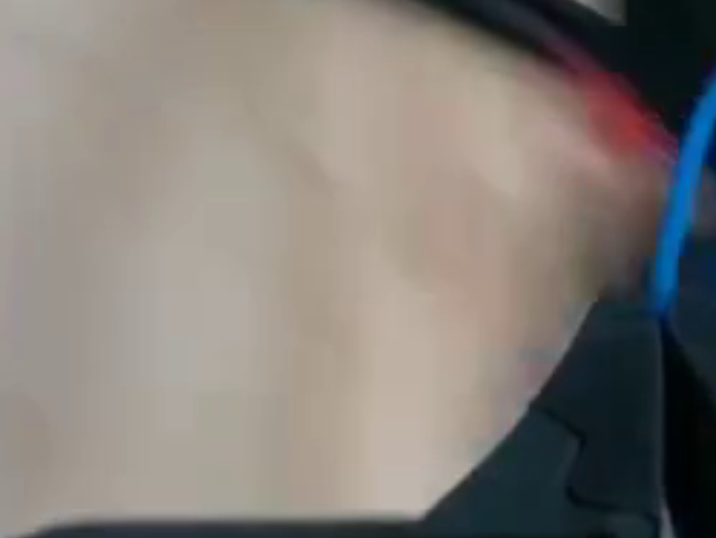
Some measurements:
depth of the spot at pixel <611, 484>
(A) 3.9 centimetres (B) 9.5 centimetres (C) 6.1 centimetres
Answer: C
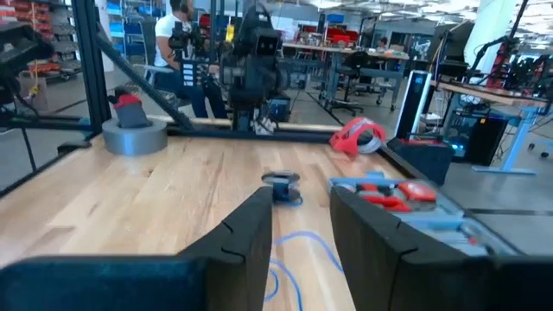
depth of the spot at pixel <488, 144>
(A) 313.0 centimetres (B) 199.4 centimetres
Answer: A
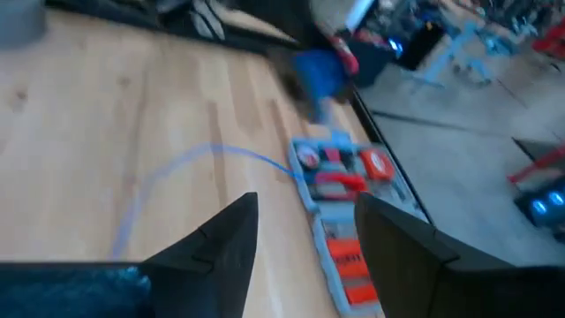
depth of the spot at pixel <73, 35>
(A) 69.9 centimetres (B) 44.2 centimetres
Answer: B
